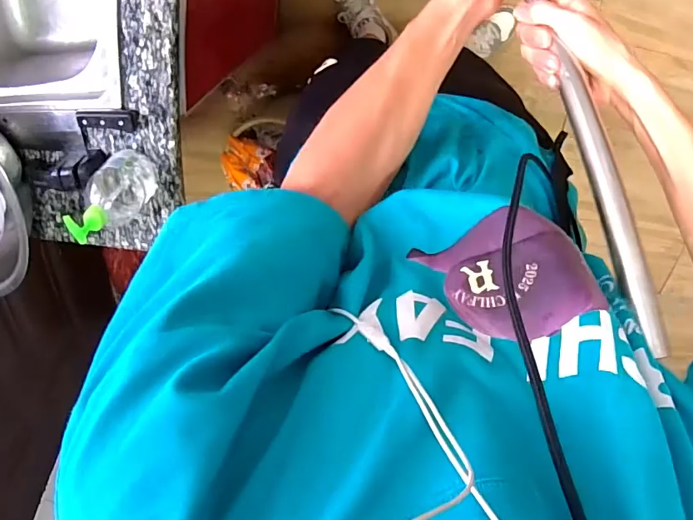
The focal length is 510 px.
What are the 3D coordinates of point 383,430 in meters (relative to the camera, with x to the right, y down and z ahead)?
(0.014, 0.072, 0.208)

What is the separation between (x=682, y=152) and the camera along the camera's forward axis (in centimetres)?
33.8

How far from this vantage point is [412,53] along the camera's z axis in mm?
403

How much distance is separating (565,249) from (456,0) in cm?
25.9

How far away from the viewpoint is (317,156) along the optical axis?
389 millimetres

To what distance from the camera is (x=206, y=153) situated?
1562 mm

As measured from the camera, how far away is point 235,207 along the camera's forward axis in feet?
1.129

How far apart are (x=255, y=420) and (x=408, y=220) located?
0.203 meters

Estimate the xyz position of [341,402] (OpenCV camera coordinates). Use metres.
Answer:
(-0.003, 0.063, 0.224)

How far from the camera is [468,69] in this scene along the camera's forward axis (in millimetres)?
820

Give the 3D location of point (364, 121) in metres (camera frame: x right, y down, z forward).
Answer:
(0.012, -0.109, 0.393)

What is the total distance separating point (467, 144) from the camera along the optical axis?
46.8cm

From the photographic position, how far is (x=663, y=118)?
34.1 cm

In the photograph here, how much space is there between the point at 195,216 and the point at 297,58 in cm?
100.8

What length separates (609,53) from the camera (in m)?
0.344
